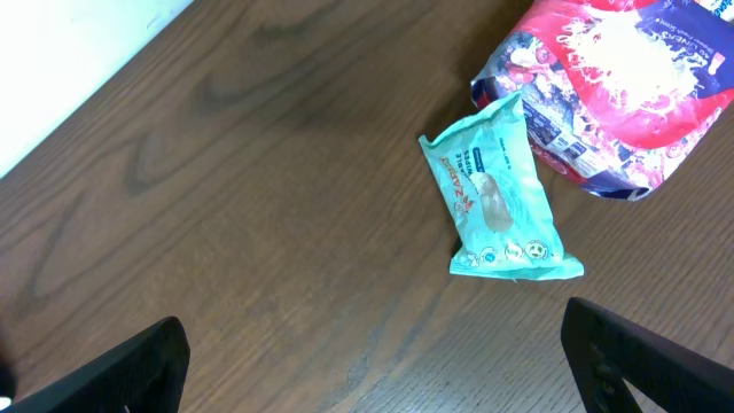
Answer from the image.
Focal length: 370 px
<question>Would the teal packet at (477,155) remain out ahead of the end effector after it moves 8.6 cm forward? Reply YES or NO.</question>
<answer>YES.</answer>
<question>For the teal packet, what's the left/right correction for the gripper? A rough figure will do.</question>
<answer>It comes to 8 cm to the right.</answer>
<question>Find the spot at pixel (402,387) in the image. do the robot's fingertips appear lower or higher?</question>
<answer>In the image, the robot's fingertips appear higher than the spot at pixel (402,387).</answer>
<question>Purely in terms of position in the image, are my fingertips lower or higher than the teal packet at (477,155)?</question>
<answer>The fingertips are lower in the image.</answer>
